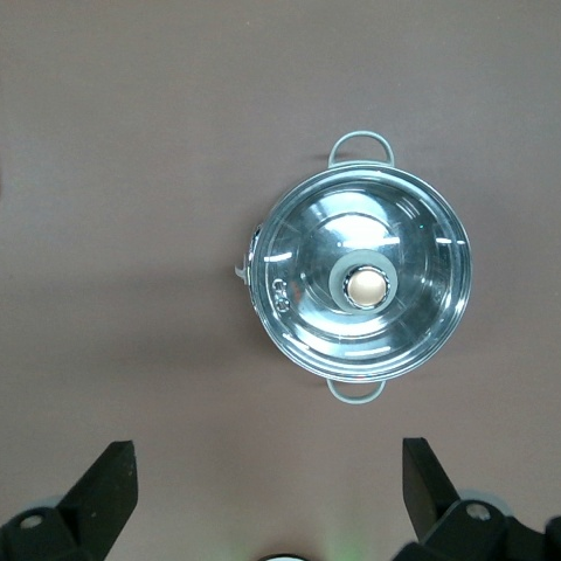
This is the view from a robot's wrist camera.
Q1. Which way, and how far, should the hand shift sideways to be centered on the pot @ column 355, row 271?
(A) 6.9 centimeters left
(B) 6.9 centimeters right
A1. B

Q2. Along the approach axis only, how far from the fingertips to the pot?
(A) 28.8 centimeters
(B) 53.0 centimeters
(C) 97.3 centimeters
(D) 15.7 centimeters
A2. A

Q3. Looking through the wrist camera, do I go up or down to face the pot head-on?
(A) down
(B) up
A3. B

